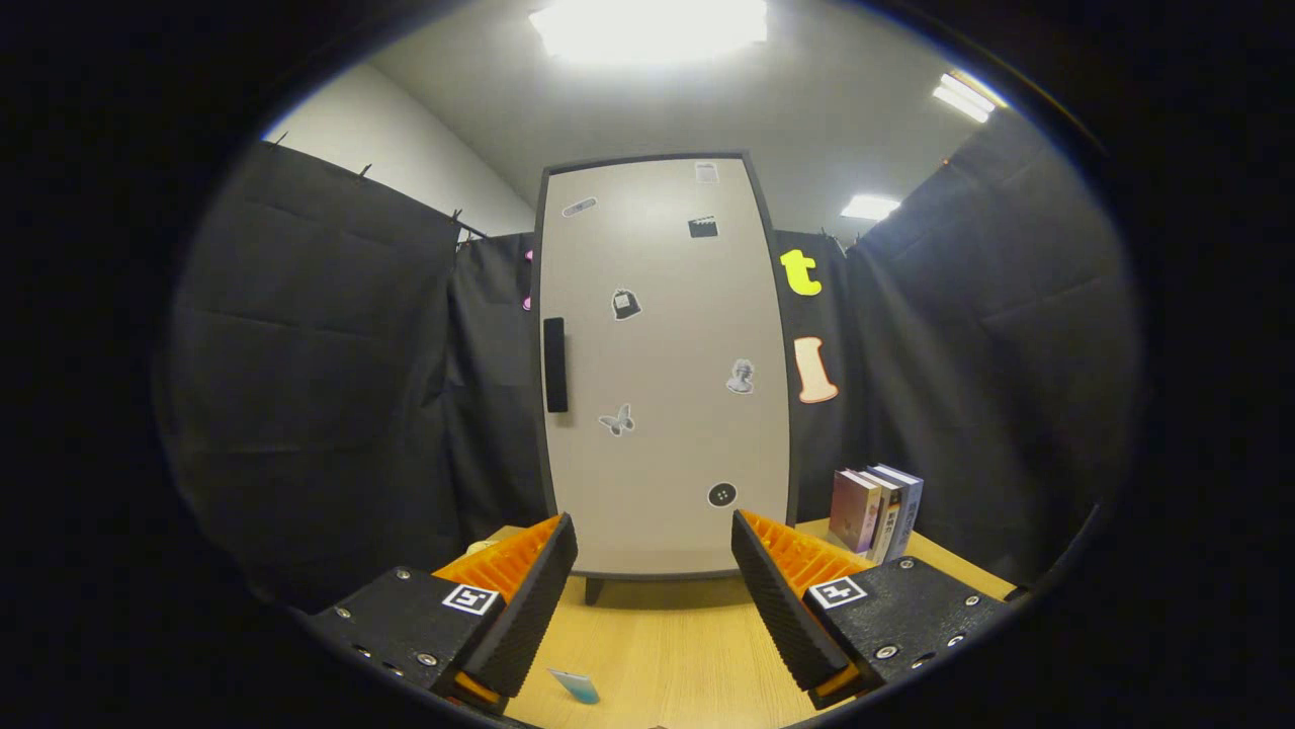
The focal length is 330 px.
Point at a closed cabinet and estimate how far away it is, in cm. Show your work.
Pixel: (663, 365)
Opposite edges: (542, 381), (785, 354)
Span in the image = sqrt((785 - 542)^2 + (381 - 354)^2) = 244 px
Real span ≈ 34.6 cm
Depth = focal length * real span / span in the image = 330 * 34.6 / 244 = 46.8 cm
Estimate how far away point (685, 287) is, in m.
0.453
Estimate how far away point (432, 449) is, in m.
1.088
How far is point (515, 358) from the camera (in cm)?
127.7
